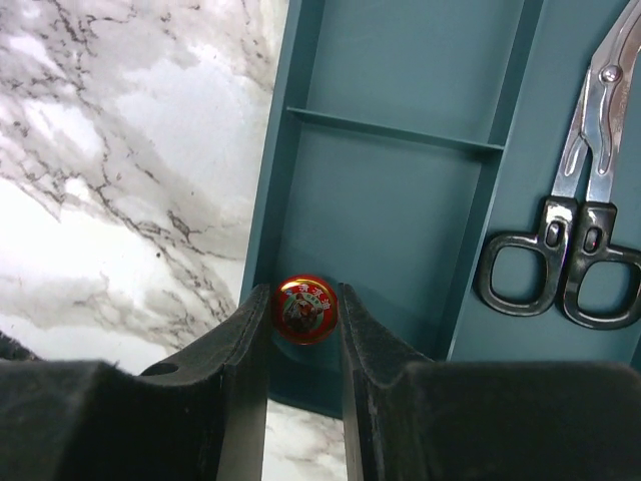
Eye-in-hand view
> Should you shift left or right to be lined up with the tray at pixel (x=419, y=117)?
right
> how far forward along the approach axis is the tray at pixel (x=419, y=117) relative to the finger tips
~54 mm
